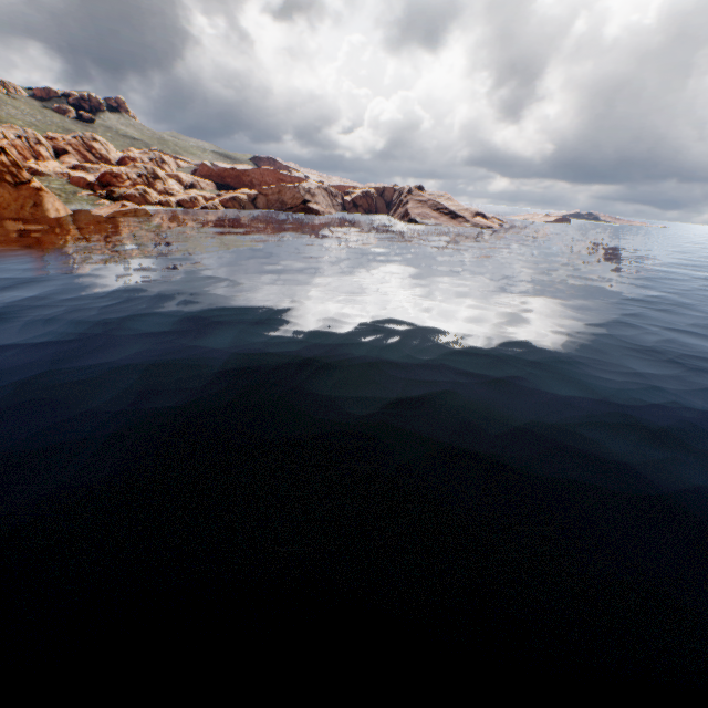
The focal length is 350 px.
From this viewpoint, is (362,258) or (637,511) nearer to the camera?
(637,511)

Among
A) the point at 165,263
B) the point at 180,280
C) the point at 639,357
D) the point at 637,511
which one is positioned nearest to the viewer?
the point at 637,511

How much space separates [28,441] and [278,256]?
117 ft

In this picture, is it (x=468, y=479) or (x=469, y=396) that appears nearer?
(x=468, y=479)

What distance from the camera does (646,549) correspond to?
10.1 metres

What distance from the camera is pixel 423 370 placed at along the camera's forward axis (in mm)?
19156

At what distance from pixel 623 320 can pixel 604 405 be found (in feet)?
59.3

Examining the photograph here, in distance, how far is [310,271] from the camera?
38.2m

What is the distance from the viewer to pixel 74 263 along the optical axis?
33688 mm

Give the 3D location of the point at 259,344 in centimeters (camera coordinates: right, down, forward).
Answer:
(-547, -54, 2047)

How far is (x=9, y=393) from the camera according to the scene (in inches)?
571

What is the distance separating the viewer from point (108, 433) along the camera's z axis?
1280cm

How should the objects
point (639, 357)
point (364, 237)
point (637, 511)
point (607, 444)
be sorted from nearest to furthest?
point (637, 511) → point (607, 444) → point (639, 357) → point (364, 237)

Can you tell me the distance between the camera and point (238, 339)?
20984mm

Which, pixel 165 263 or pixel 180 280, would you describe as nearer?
pixel 180 280

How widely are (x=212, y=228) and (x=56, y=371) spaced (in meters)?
52.6

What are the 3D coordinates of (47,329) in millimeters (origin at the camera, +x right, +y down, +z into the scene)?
(-17533, -1422, 20219)

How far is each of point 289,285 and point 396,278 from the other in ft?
40.3

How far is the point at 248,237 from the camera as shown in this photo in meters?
56.4

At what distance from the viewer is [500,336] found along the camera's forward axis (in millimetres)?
24625

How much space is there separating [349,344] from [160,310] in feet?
44.1

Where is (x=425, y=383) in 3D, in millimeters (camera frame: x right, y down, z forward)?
(3597, 1478, 17844)

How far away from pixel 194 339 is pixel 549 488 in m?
18.9
